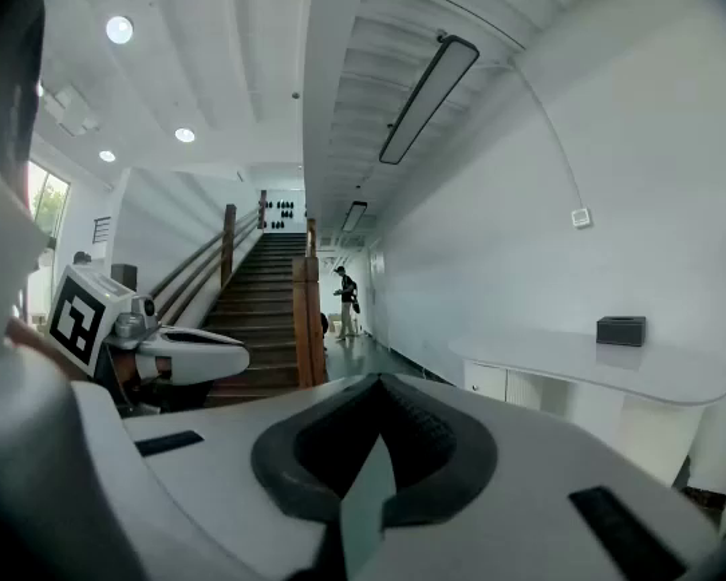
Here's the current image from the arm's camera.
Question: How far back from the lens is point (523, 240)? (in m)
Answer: 1.05 m

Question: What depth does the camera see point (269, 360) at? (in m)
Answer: 1.89 m

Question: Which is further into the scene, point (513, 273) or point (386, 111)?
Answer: point (386, 111)

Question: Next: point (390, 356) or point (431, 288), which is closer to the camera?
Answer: point (431, 288)

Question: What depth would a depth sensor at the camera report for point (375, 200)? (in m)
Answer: 3.21 m

